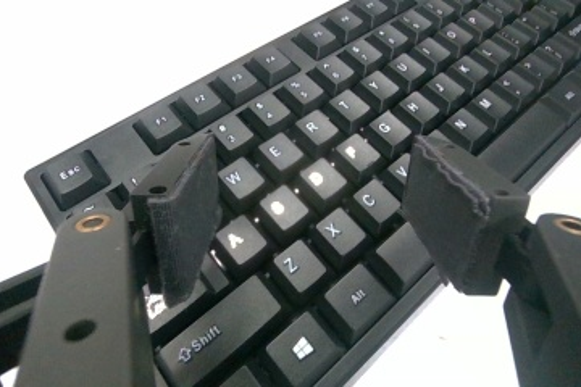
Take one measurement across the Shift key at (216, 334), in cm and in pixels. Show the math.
Actual size ≈ 1.5 cm
Opposite edges: (203, 317), (235, 357)
Size in the image = √((235 - 203)² + (357 - 317)²) = 51 px
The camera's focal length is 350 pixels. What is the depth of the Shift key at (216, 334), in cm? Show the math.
Depth = focal length × actual size / size in the image = 350 × 1.5 / 51 = 10.3 cm
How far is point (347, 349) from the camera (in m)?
0.11
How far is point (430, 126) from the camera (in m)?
0.15
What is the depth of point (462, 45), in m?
0.17
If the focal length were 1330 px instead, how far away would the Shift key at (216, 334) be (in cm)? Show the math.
Depth = focal length × actual size / size in the image = 1330 × 1.5 / 51 = 39.1 cm
